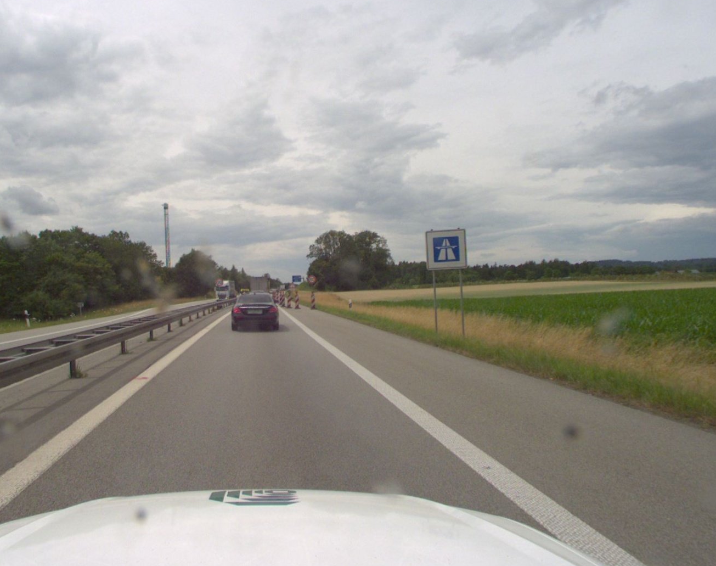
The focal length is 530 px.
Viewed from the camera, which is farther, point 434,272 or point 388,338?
point 434,272

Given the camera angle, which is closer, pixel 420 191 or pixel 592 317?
pixel 420 191

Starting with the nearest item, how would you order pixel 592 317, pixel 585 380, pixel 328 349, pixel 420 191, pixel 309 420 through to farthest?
pixel 309 420 < pixel 585 380 < pixel 328 349 < pixel 420 191 < pixel 592 317

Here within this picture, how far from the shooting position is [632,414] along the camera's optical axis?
6.89 meters

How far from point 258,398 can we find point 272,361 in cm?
397

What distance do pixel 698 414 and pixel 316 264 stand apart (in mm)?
45712

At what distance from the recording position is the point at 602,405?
7340mm

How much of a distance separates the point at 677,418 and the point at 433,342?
839cm

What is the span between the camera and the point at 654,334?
73.3 feet

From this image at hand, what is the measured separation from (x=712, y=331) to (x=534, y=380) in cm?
1705

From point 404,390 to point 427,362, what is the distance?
312 cm

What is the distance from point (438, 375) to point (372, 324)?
42.9 feet

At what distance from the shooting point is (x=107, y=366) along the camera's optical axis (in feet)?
33.6

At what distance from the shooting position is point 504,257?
18.2 m

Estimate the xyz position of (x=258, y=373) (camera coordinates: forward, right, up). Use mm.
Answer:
(9446, -1830, -1622)

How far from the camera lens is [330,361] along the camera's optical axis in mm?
11115

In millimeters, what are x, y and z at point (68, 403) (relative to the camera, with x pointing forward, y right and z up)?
(6664, -3974, -1643)

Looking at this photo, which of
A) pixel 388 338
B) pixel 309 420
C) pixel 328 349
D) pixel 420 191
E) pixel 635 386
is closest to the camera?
pixel 309 420

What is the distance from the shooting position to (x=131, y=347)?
14455mm

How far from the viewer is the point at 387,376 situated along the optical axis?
9268 millimetres

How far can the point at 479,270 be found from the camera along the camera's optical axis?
1845 centimetres

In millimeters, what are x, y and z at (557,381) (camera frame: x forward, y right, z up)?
(9217, 2999, -1530)

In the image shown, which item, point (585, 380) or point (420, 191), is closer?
point (585, 380)
